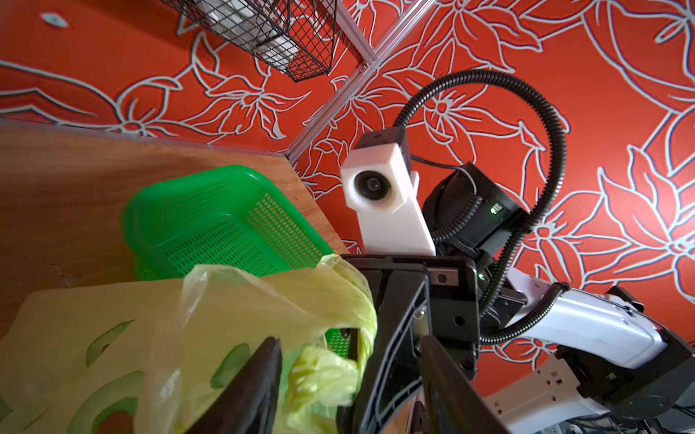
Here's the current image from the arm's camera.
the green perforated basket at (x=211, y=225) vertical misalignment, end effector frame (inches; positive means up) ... -5.1
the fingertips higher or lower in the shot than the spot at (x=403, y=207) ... lower
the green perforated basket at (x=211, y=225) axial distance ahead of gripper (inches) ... 12.2
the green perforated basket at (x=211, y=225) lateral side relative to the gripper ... left
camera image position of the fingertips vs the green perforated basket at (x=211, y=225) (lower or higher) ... lower
